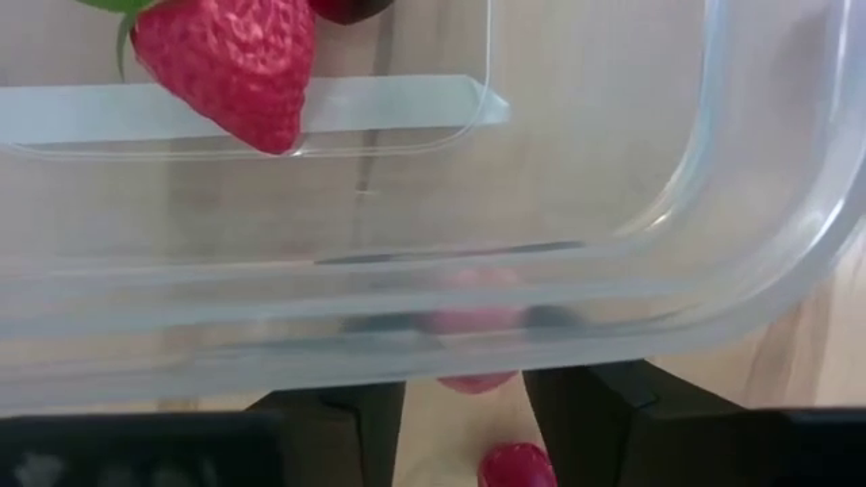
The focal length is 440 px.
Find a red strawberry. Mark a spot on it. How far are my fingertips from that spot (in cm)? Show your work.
Where the fingertips would meet: pixel (474, 316), depth ≈ 10.9 cm
Red strawberry: pixel (223, 49), depth ≈ 7.1 cm
Forward = object depth - fingertip depth = 7.1 - 10.9 = -3.8 cm
Right of the fingertips ≈ -4.4 cm
Down from the fingertips ≈ -5.0 cm
Distance = sqrt(forward^2 + right^2 + down^2) = sqrt((-3.8)^2 + (-4.4)^2 + (-5.0)^2) = 7.7 cm
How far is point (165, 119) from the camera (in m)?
0.100
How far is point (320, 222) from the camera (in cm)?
10.7
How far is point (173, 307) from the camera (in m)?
0.106
